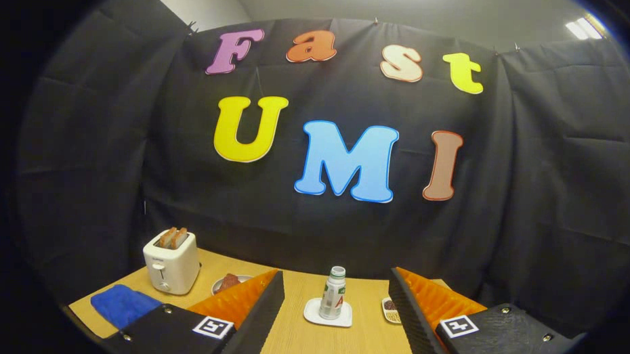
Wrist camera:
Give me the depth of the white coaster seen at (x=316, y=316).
Roughly 51.0 cm.

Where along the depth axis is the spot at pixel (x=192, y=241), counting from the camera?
Maybe 60.7 cm.

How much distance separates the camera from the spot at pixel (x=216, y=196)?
Roughly 84.6 cm.

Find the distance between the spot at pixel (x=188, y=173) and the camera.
86.2 cm, roughly.

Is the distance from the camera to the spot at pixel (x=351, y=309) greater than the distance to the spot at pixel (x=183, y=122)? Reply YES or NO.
NO.

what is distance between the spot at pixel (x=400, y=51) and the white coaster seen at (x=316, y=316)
About 111.6 cm.

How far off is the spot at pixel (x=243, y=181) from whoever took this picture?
The depth is 82.6 cm.

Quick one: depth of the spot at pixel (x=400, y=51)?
Somewhere near 71.8 cm.

